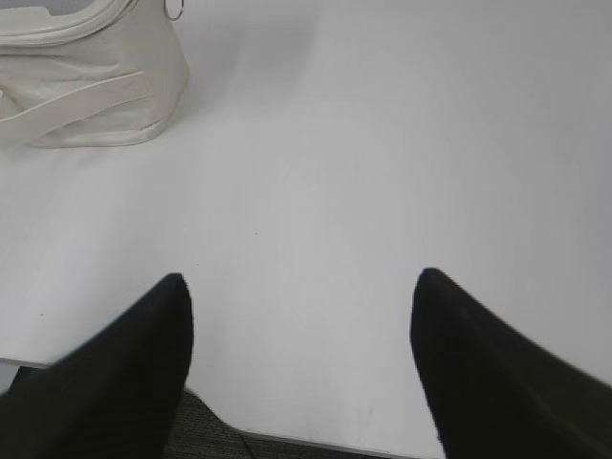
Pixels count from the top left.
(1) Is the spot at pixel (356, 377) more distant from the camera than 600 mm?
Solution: No
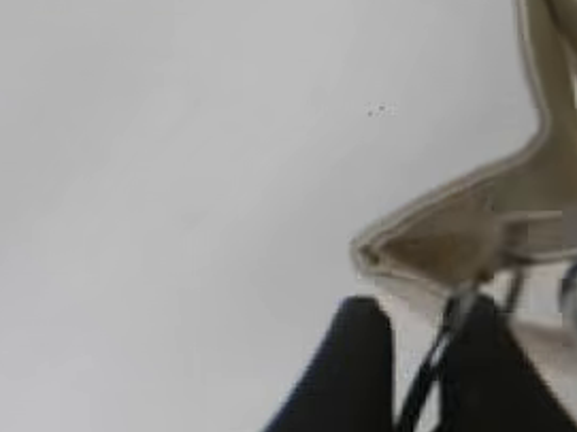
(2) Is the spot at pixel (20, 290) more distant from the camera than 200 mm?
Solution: Yes
